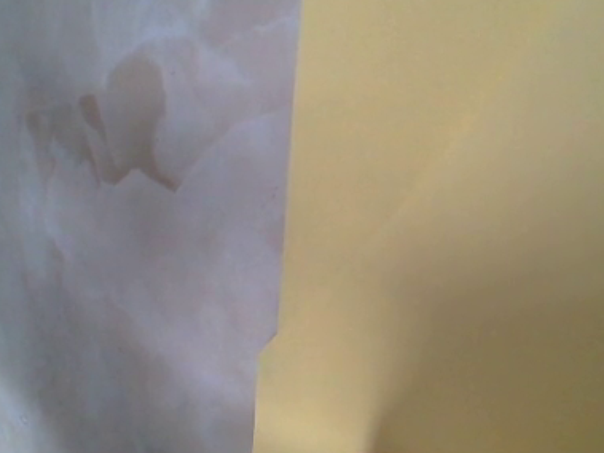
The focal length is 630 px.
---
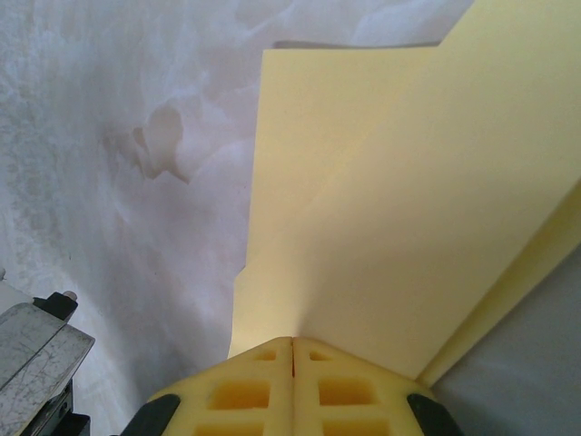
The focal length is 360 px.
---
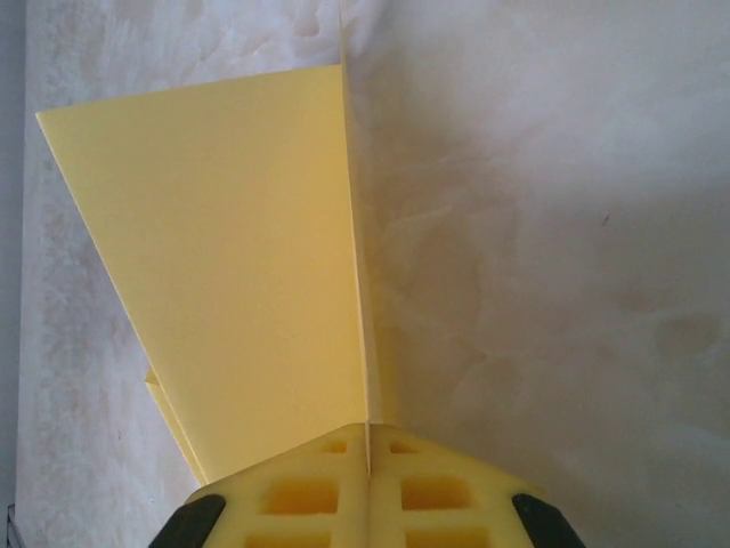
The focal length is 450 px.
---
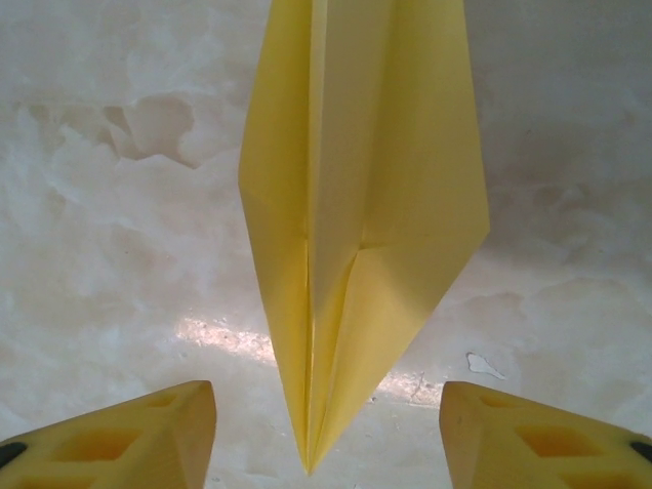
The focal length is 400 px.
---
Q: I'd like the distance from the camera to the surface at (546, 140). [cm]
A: 13.7 centimetres
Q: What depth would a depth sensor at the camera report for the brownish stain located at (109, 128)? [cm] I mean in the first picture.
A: 14.6 centimetres
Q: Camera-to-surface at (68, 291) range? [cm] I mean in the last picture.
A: 18.4 centimetres
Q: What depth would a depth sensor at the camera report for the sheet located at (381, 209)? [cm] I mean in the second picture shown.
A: 7.2 centimetres
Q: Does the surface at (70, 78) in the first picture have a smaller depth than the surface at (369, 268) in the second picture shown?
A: No
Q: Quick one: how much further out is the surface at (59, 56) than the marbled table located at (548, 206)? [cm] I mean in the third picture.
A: 32.4 centimetres
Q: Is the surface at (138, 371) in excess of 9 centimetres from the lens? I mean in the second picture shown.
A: Yes
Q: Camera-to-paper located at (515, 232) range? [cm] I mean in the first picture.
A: 7.1 centimetres
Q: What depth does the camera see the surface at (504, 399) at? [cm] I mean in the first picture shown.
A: 7.4 centimetres
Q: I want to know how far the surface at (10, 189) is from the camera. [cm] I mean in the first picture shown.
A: 20.1 centimetres
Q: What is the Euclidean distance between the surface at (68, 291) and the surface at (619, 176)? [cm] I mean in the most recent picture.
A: 22.8 centimetres
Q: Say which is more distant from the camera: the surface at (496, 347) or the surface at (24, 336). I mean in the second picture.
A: The surface at (24, 336)
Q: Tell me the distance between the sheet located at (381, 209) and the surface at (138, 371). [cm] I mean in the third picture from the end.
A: 16.5 centimetres
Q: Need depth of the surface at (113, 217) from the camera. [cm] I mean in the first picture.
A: 14.9 centimetres
